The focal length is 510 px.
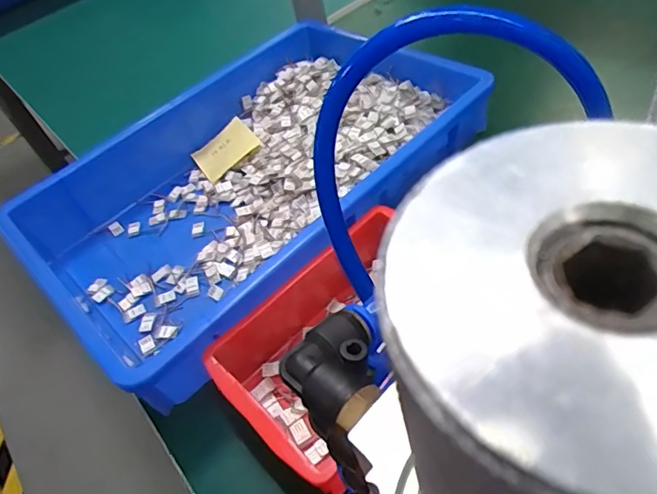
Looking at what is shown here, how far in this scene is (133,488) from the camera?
1.289 meters

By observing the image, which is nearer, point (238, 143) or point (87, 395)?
point (238, 143)

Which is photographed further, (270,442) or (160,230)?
(160,230)

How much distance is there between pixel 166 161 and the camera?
625mm

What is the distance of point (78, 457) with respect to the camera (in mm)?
1324

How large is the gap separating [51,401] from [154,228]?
105.6 cm

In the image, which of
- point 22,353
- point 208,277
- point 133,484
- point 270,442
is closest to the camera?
point 270,442

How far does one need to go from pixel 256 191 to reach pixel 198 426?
0.249 m

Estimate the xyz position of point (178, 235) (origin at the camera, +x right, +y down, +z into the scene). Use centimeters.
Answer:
(-16.2, -1.3, 55.0)

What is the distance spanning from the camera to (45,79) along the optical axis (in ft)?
4.224

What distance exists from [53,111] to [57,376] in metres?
0.724

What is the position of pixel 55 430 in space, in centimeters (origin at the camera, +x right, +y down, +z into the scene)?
(-70.9, 47.6, 133.7)

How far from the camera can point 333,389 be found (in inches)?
4.32

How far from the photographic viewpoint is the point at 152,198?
0.588 metres

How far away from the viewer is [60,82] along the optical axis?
1.305 meters

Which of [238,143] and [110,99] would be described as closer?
[238,143]

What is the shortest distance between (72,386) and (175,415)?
114.1 cm

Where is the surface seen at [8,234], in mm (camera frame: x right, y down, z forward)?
(-306, -12, 490)

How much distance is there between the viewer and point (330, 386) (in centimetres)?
11.0

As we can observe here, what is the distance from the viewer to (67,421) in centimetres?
134.3

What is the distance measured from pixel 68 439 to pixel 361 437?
1487mm

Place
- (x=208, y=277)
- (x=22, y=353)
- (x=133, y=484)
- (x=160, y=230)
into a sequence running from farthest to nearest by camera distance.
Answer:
(x=22, y=353) > (x=133, y=484) > (x=160, y=230) > (x=208, y=277)

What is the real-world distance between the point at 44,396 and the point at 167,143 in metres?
1.071
